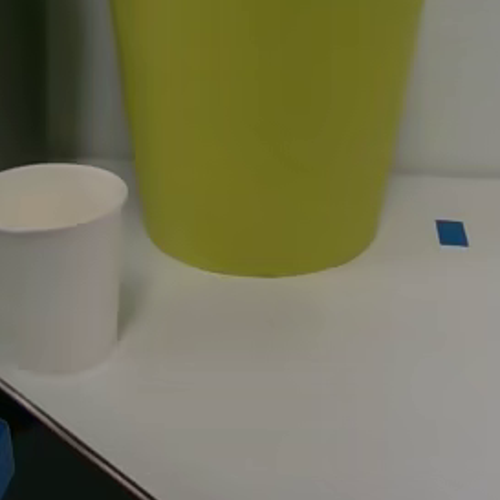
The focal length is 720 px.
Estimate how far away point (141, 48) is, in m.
0.38
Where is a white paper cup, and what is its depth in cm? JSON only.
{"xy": [52, 253], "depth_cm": 30.0}
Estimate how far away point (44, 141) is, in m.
0.50
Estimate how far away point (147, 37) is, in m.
0.37
